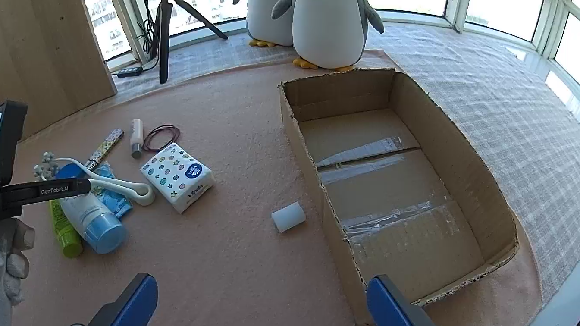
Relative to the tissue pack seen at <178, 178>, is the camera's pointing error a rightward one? Yes
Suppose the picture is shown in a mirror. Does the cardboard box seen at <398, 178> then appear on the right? No
